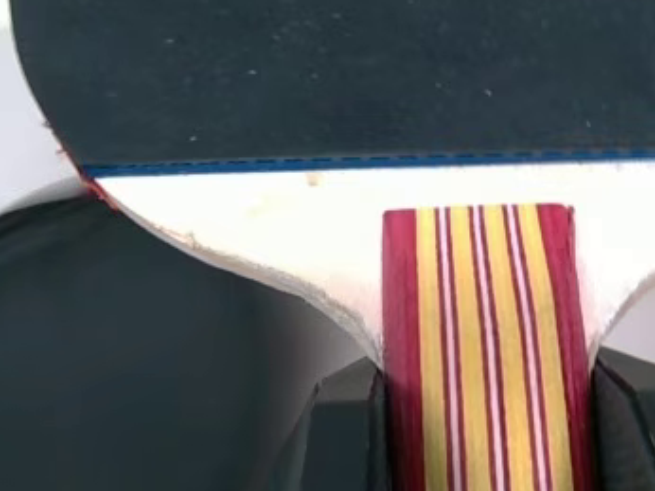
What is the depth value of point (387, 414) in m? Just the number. 0.085
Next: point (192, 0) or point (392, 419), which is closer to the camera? point (392, 419)
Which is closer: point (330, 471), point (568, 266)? point (330, 471)
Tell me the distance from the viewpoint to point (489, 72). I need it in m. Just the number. 0.108
